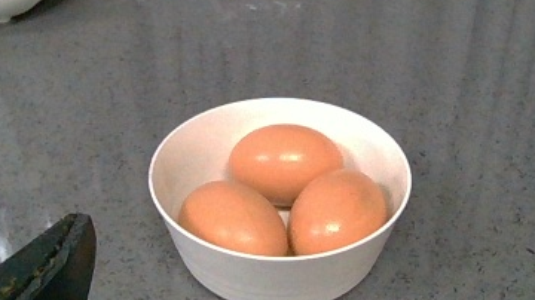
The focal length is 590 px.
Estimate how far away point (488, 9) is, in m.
0.573
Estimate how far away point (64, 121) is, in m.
0.389
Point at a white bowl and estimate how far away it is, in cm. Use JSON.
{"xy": [189, 159], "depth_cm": 29.5}
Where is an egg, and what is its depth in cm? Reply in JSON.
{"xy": [341, 208], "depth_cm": 25.2}
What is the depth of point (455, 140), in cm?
37.6
